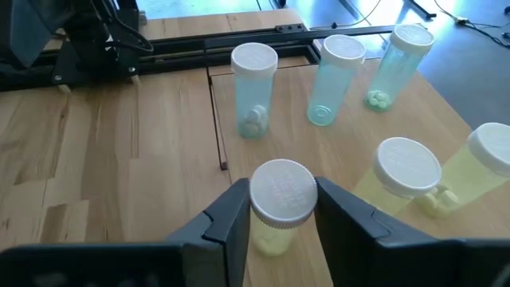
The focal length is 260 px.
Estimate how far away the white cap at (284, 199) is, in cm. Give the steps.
Physical span ≈ 2.7 cm
Edge pixels: (284, 159), (284, 228)
Apparent span = 228 - 159 = 69 px
Depth = focal length × physical span / apparent span = 260 × 2.7 / 69 = 10.2 cm
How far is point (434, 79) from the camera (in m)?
1.895
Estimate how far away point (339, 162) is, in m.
0.184
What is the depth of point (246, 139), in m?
0.188
